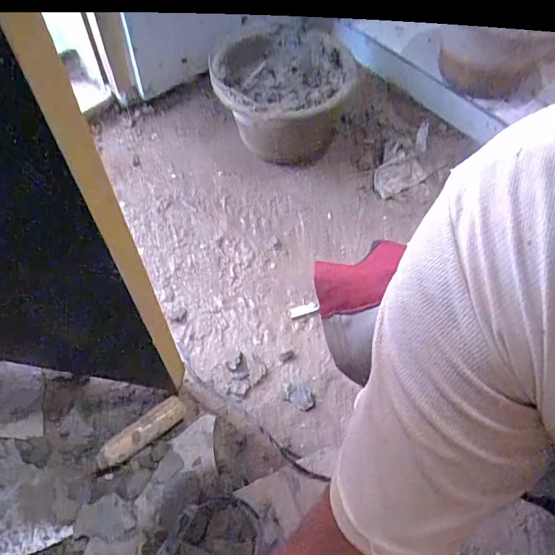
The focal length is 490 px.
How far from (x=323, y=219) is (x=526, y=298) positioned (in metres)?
0.689

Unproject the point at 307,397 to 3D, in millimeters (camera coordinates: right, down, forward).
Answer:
(44, 176, 712)

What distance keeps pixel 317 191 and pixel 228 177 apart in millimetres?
173

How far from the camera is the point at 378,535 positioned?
266mm

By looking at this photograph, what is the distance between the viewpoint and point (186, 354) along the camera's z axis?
2.443 ft

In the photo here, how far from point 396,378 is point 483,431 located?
0.157 feet

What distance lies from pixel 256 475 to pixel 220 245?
0.394 meters

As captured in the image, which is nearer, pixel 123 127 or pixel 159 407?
pixel 159 407

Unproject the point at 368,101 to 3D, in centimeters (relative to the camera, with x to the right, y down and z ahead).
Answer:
(17.9, -34.7, 95.6)

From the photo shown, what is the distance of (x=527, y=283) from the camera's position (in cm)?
20.0

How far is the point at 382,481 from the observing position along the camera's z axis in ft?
0.860

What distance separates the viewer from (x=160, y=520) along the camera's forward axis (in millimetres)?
585

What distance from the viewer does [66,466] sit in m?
0.637

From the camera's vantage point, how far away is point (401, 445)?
0.255 meters

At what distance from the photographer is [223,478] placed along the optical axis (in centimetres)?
63.0

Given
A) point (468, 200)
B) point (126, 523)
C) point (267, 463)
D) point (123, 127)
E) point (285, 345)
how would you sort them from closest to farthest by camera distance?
point (468, 200)
point (126, 523)
point (267, 463)
point (285, 345)
point (123, 127)

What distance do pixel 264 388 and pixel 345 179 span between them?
426 mm

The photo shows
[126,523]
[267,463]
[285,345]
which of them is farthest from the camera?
[285,345]

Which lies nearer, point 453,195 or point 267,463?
point 453,195

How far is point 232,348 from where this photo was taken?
75.3cm

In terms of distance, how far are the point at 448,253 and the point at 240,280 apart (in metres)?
0.613

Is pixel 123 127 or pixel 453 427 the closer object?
pixel 453 427

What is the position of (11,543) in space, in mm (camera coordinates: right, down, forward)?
(-318, 318, 583)
